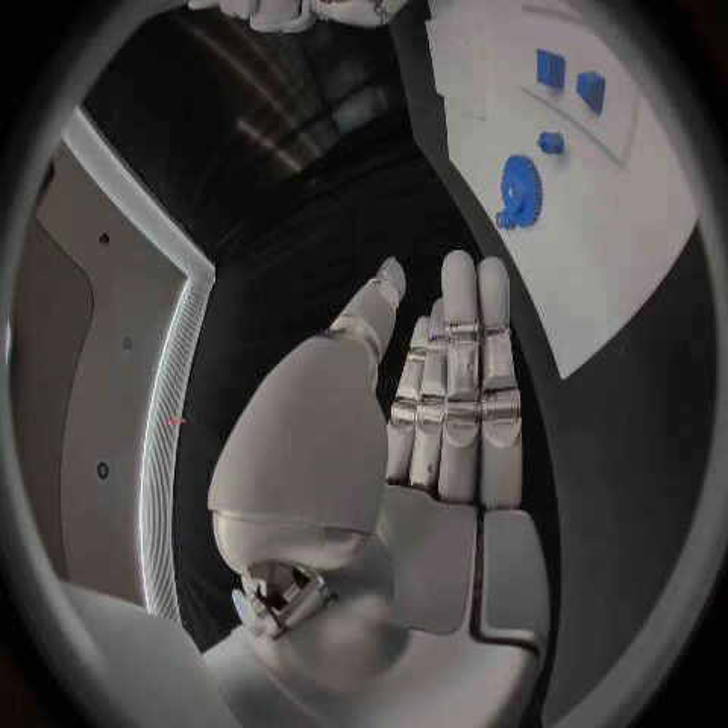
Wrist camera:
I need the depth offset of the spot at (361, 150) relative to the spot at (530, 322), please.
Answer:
31.2 in more distance.
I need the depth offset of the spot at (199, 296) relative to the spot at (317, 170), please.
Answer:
12.6 in more distance.
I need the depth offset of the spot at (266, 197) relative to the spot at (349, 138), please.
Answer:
10.2 in more distance.
